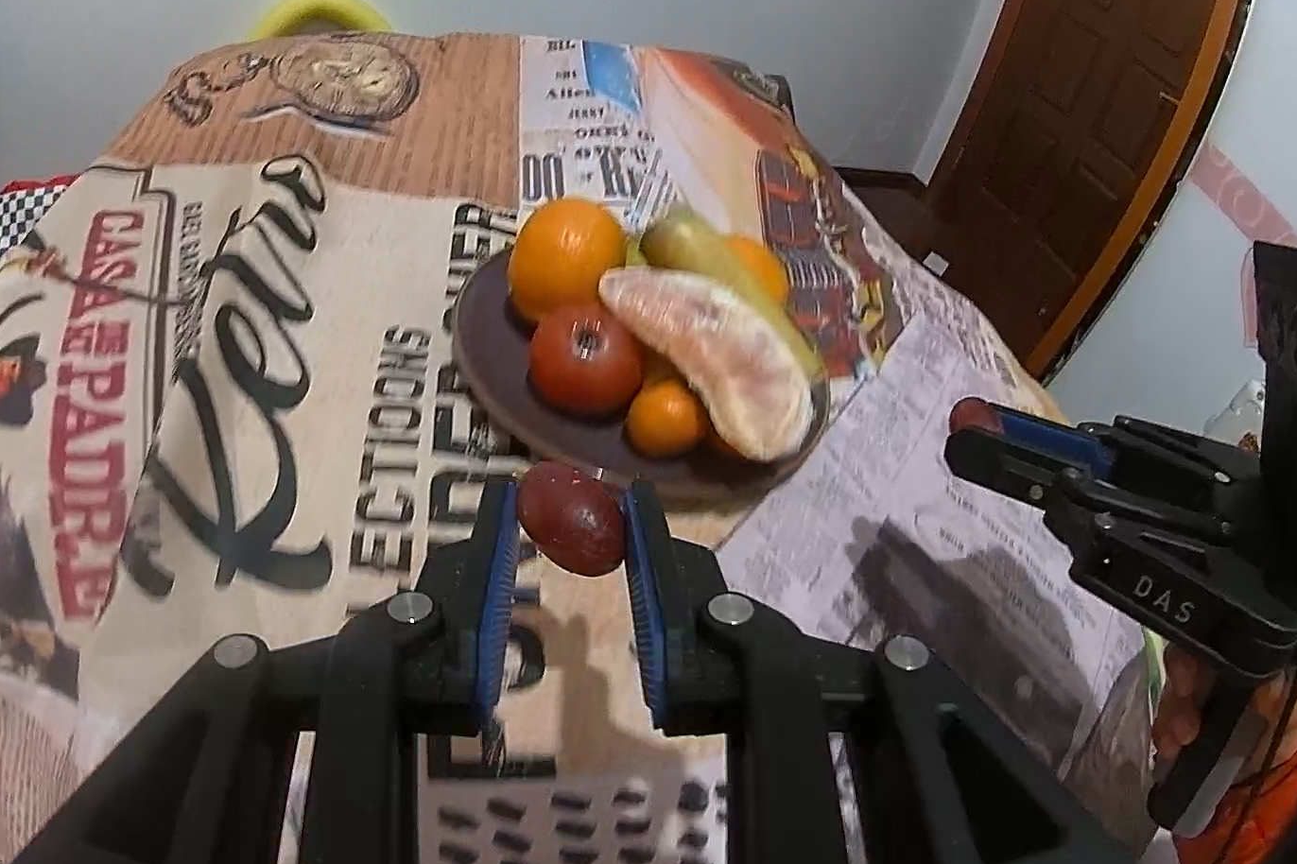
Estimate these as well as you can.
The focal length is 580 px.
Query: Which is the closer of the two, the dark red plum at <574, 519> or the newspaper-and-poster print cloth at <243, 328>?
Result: the dark red plum
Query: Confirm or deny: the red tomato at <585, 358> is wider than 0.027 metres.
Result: yes
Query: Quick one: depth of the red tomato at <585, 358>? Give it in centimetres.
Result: 23.4 centimetres
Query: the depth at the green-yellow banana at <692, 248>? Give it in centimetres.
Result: 25.3 centimetres
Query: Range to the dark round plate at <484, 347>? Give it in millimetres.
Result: 265 millimetres
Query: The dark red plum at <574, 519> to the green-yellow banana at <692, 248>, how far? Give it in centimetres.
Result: 17.3 centimetres
